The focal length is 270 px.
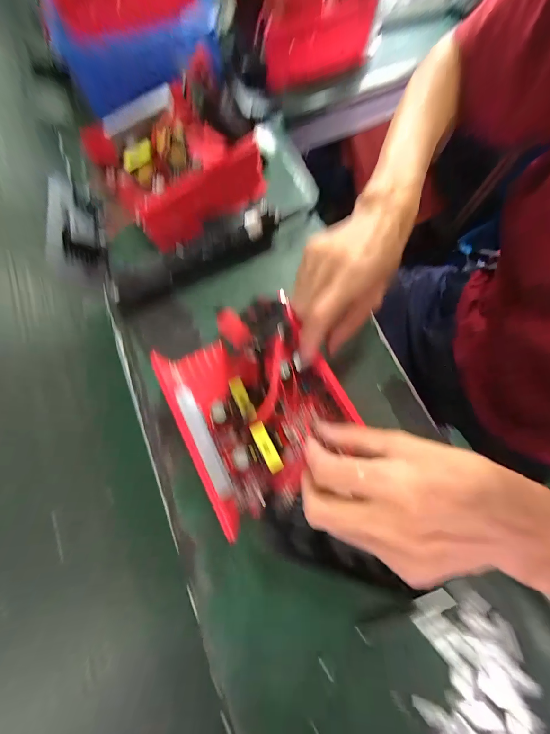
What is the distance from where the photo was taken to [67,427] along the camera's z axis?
13.44 inches

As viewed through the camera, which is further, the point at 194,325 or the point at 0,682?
the point at 0,682

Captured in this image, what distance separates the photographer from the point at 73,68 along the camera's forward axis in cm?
34.1

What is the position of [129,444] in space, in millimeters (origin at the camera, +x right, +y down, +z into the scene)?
(-194, 103, 356)

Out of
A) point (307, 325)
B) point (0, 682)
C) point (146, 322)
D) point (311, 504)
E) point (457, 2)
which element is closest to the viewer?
point (311, 504)

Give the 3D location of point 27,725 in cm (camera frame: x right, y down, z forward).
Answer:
(-57.7, 83.5, 62.1)

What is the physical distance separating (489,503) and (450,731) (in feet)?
0.763

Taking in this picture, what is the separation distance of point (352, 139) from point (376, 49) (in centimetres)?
10.8

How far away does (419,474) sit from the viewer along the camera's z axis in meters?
0.146

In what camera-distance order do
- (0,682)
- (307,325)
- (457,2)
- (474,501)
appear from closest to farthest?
(474,501) → (307,325) → (457,2) → (0,682)

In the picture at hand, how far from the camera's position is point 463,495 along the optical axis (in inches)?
5.61

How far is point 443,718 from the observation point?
218 millimetres

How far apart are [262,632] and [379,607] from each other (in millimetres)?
106

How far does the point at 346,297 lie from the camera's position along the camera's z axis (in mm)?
209

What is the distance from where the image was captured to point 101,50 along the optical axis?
307 millimetres

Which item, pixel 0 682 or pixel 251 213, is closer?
pixel 251 213

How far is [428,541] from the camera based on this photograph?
0.454 feet

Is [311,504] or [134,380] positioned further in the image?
[134,380]

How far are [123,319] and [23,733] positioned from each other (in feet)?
3.372

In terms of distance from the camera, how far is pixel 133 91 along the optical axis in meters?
0.345

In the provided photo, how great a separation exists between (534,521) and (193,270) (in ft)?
1.164

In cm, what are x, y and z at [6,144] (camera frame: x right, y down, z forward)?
(-40.6, -33.6, 40.3)

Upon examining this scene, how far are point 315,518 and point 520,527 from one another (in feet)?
0.365
